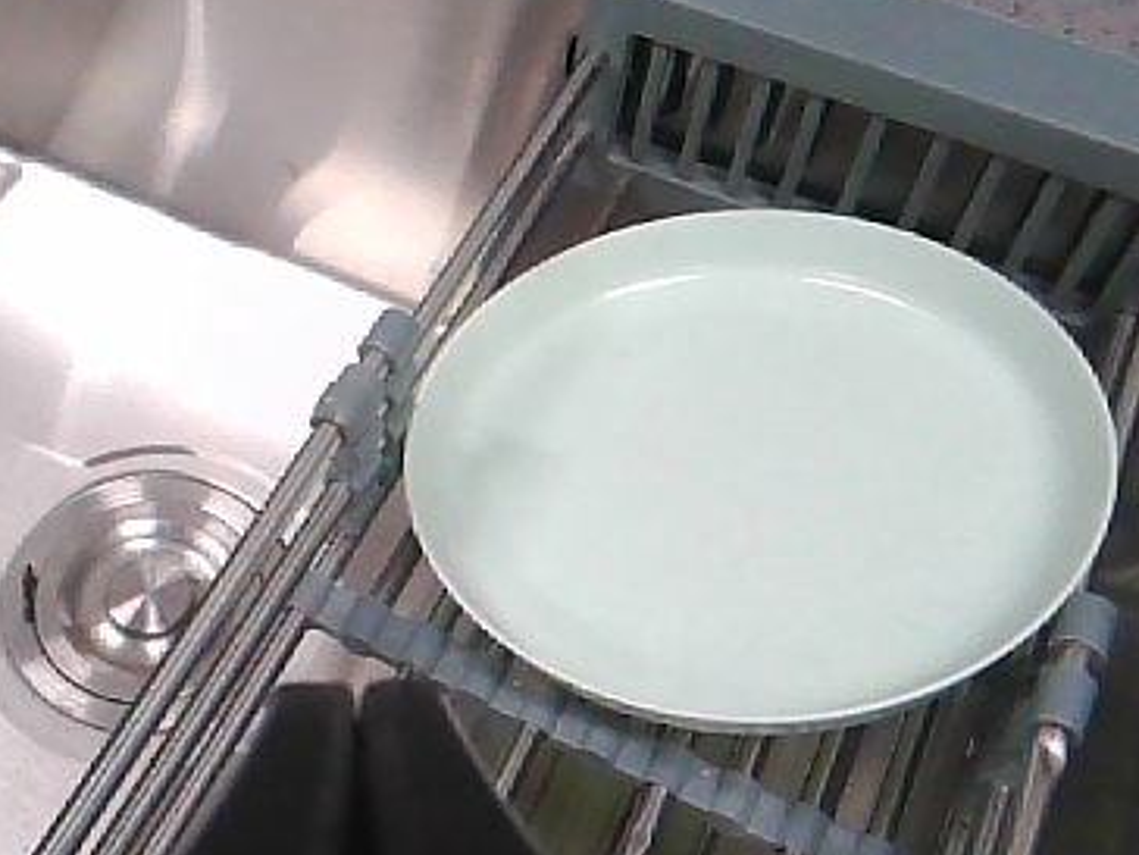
**Question:** Does the width of the plate seen at [761, 468] exceed 40 cm?
**Answer:** No.

